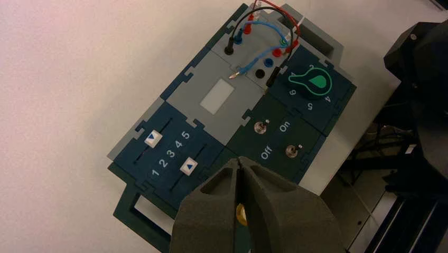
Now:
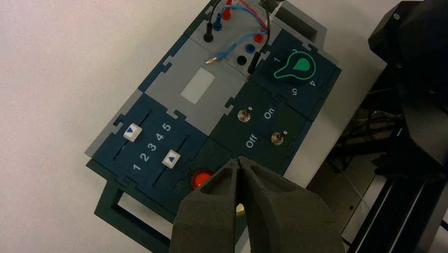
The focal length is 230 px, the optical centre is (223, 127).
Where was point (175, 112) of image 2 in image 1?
[194, 120]
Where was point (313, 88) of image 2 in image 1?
[328, 103]
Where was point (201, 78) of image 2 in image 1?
[220, 89]
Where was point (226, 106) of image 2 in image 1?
[243, 118]
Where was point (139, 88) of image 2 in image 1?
[161, 96]
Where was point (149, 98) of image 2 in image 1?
[170, 106]
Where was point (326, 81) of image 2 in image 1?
[341, 97]
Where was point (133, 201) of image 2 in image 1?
[150, 205]
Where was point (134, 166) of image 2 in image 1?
[153, 171]
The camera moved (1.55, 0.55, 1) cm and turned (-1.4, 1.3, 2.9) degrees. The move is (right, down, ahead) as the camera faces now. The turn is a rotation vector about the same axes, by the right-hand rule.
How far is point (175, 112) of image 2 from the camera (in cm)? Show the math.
In image 1: (194, 120)
Lens distortion: small
Corrected for the turn = (194, 120) rotated by (1.4, -1.3, -2.9) degrees = (188, 116)
Parallax in x = 188 - 175 = 13 px
Pixels from centre = 188 - 223 = -35 px
Depth = (focal length * move right - pixels from centre * move ahead) / parallax = (230 * 1.55 - (-35) * 1) / 13 = (356.5 - (-35)) / 13 = 391.5 / 13 = 30.1 cm
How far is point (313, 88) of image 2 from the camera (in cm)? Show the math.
In image 1: (328, 103)
Lens distortion: small
Corrected for the turn = (328, 103) rotated by (1.4, -1.3, -2.9) degrees = (321, 92)
Parallax in x = 321 - 313 = 8 px, too small to triangulate
Depth by eye ≈ 32.9 cm
